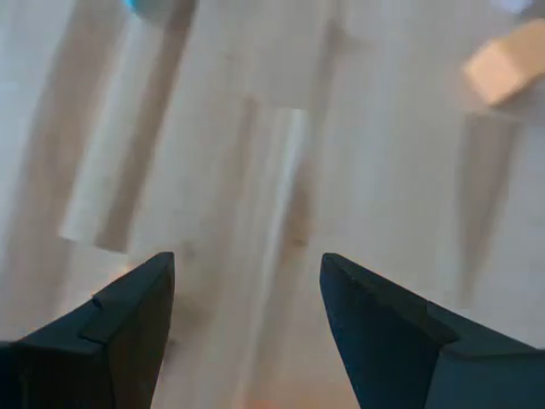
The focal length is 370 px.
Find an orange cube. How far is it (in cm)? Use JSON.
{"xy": [519, 57], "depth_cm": 19.7}
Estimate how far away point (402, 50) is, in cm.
23.4
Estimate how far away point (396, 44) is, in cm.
23.5
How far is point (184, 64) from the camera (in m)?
0.244
